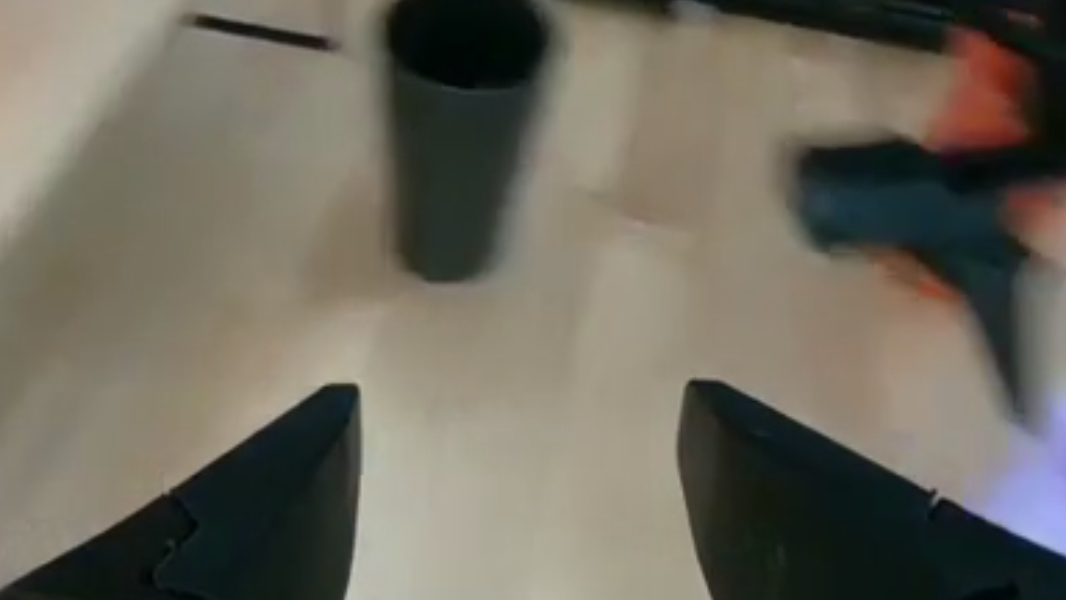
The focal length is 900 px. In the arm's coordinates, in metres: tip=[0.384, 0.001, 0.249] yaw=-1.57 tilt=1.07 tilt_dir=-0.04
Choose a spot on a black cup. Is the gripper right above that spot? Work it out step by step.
Black cup: pixel (470, 31)
Where the gripper would land: below the image
Gap right in the image ≈ 0.013 m
Gap up in the image ≈ 0.287 m
Image right, in the arm's axes = (cos(yaw), sin(yaw)) = (cos(-1.57), sin(-1.57)) = (0.001, -1.000)
Image up, in the arm's axes = (-sin(yaw), cos(yaw)) = (1.000, 0.001)
Move = gap right · image right + gap up · image up = 0.013 · (0.001, -1.000) + 0.287 · (1.000, 0.001) = (0.287, -0.013) m
Target = tip + move = (0.384, 0.001) + (0.287, -0.013) = (0.671, -0.012) m
Distance to move = √(0.287² + (-0.013)²) = 0.287 m
Lined up (within 0.02 m)? 0.287 ≥ 0.02, so no
